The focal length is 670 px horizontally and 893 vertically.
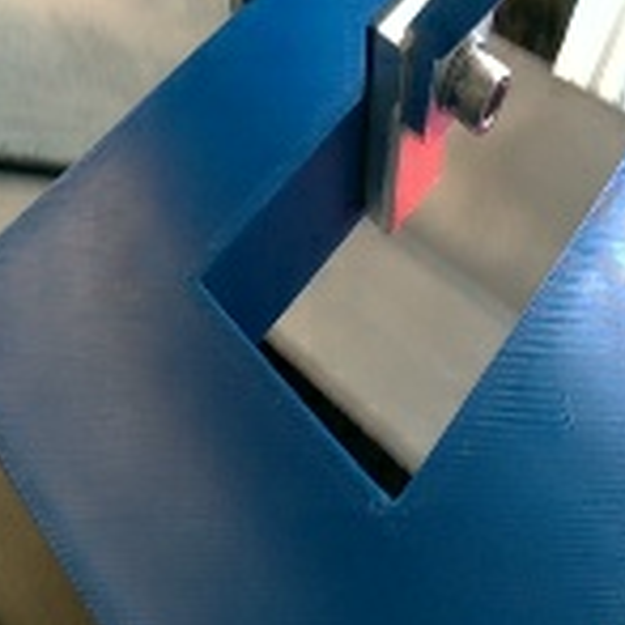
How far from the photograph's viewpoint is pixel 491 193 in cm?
55.4

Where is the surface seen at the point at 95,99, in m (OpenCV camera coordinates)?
(-0.112, -0.083, 0.337)

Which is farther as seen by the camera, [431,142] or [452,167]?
[452,167]

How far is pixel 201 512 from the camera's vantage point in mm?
88

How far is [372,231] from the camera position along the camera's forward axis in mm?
544

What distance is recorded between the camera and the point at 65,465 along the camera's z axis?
9.1 centimetres

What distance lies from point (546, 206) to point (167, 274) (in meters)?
0.485

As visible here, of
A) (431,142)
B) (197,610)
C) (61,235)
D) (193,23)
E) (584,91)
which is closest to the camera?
(197,610)

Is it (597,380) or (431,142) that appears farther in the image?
(431,142)

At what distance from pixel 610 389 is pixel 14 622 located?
0.342 ft

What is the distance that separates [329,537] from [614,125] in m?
0.512

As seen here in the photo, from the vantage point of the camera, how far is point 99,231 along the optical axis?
106 mm

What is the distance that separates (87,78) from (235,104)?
249 millimetres

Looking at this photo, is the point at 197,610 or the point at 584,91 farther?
the point at 584,91

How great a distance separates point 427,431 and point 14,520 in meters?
0.189

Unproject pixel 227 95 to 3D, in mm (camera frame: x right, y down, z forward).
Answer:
(-15, -29, 118)

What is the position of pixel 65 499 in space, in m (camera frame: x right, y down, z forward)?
(-0.033, 0.019, 0.089)

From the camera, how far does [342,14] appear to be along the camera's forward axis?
0.127 m

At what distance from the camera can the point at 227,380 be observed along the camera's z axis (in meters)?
0.096

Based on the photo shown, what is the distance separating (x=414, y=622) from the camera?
0.270 ft

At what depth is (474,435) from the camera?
0.302ft

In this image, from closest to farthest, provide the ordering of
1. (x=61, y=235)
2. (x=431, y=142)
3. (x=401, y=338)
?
(x=61, y=235), (x=431, y=142), (x=401, y=338)

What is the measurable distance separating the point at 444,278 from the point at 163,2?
0.874 ft
